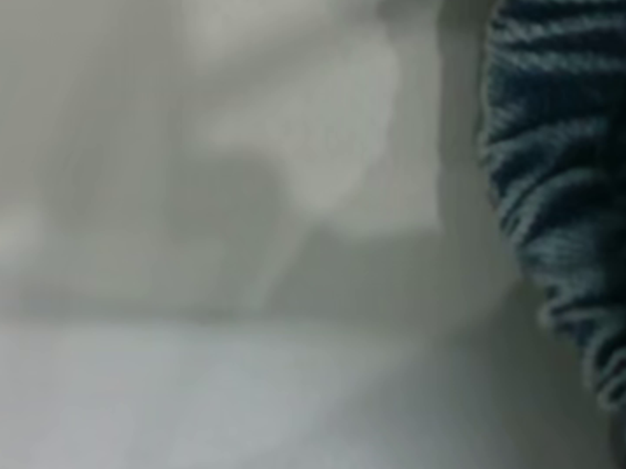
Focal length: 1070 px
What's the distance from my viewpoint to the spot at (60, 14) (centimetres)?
Close to 14.3 cm.
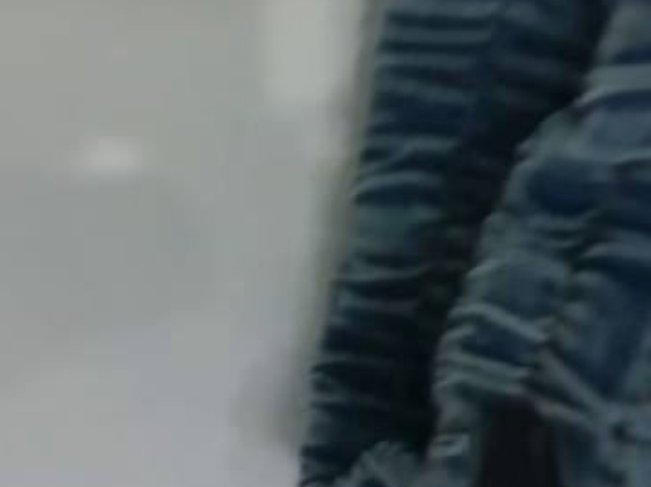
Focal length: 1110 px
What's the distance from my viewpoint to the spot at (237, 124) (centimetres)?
Close to 22.5 cm.
